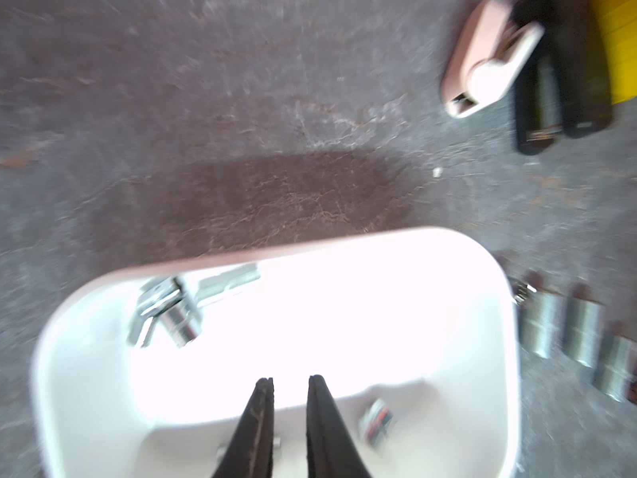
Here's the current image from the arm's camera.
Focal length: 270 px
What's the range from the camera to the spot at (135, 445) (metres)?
0.170 m

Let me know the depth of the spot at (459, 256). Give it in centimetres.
15.8 cm

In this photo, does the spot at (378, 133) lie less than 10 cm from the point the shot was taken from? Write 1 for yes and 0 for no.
0

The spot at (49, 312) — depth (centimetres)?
16.6 cm

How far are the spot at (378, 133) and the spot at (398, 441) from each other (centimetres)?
21.5 cm

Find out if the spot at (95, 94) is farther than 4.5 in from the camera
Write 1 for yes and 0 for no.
1

